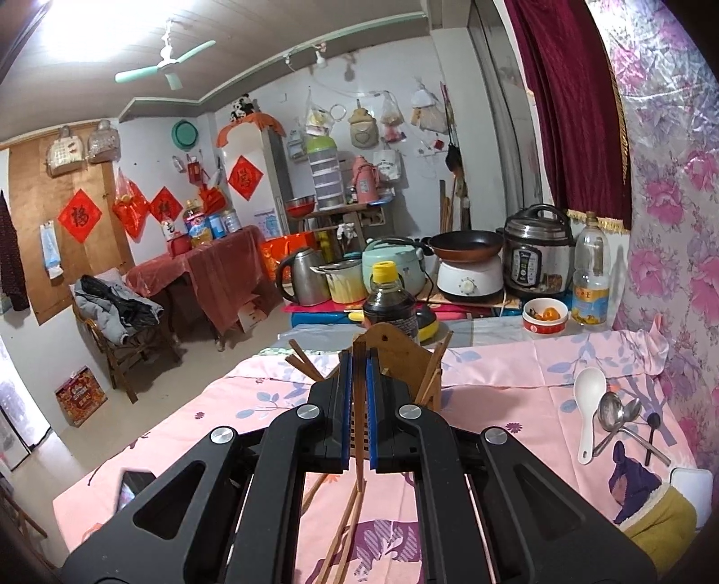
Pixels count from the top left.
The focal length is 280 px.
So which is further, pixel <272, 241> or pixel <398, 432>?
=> From the camera's viewpoint, the farther of pixel <272, 241> and pixel <398, 432> is pixel <272, 241>.
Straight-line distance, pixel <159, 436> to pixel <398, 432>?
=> The Euclidean distance from pixel <159, 436> to pixel <398, 432> measures 0.59 metres.
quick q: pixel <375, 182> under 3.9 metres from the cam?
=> Yes
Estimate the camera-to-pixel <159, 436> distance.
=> Along the camera's viewing axis, pixel <159, 436> is 0.39 metres out.
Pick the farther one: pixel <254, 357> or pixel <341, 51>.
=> Looking at pixel <254, 357> and pixel <341, 51>, the one further back is pixel <341, 51>.
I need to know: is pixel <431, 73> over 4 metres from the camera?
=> No
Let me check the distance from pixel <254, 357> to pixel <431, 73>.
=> Taking depth into account, pixel <254, 357> and pixel <431, 73> are 2.39 metres apart.
